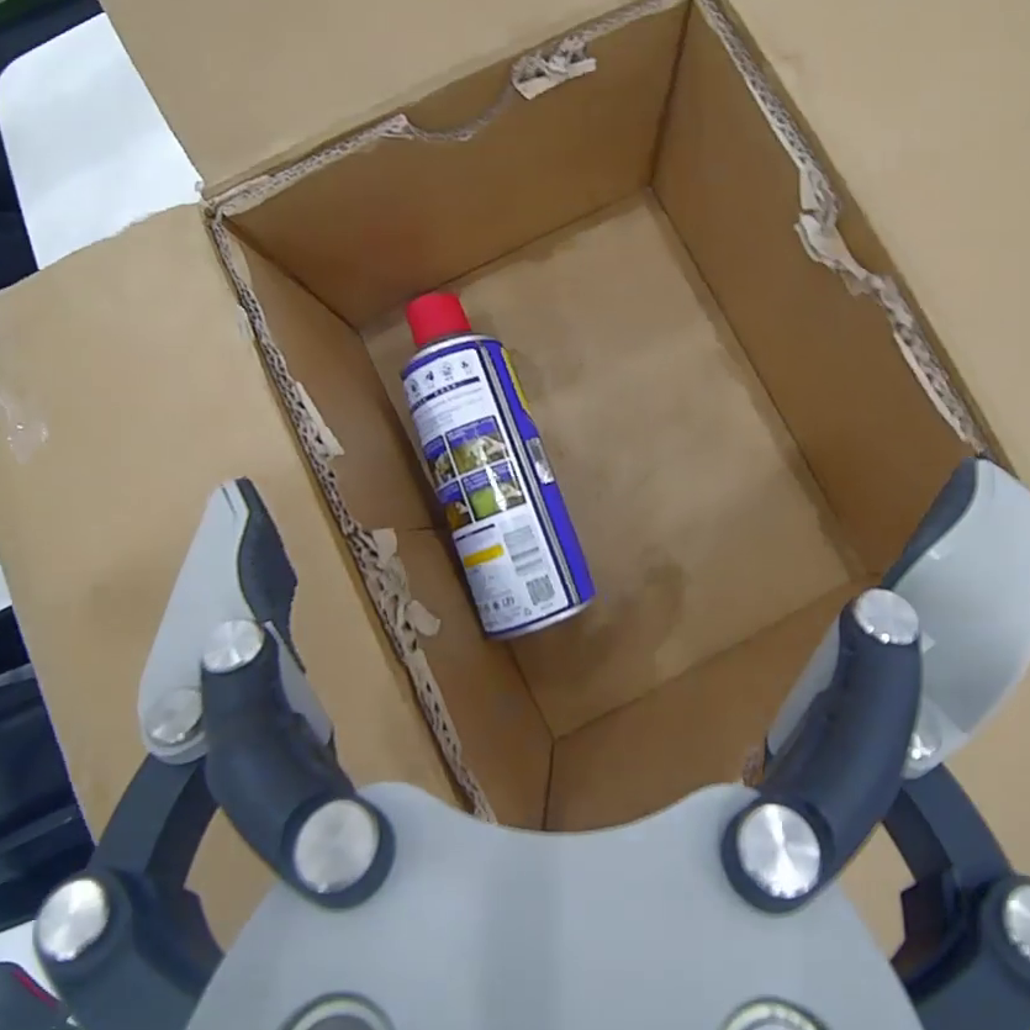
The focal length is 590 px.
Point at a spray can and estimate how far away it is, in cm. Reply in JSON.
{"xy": [497, 491], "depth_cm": 30.4}
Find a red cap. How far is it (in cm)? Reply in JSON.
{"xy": [432, 315], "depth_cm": 33.2}
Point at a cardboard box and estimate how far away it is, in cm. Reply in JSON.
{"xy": [820, 215], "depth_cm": 23.9}
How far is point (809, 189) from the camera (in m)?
0.238
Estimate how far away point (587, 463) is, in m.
0.371
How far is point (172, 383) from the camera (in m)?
0.217
